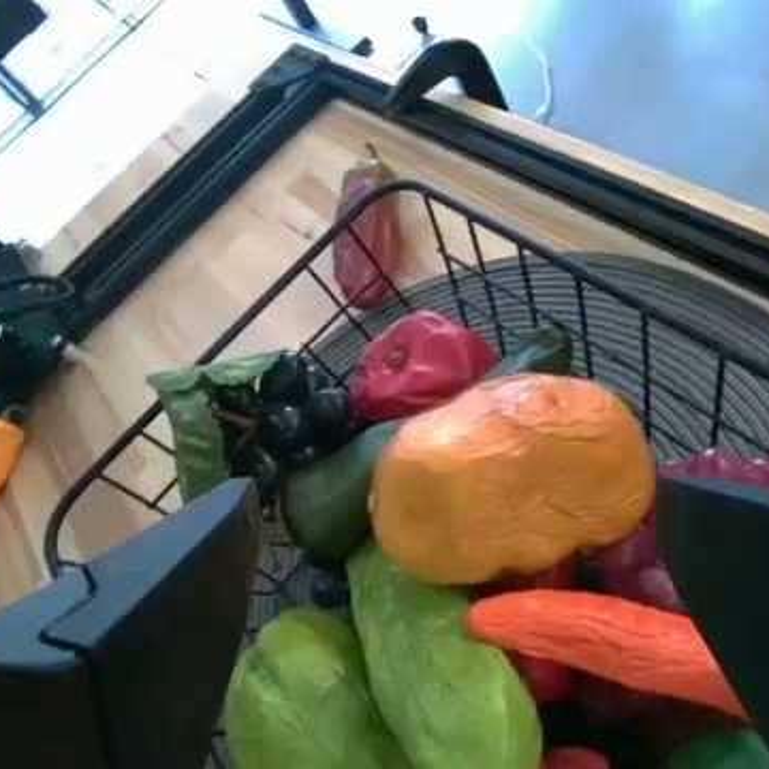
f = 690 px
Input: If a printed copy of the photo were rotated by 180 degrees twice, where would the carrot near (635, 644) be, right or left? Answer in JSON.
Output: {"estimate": "right"}
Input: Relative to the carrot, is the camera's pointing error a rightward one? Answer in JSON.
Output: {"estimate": "no"}
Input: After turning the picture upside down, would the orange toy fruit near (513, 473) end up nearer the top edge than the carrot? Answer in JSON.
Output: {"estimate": "no"}
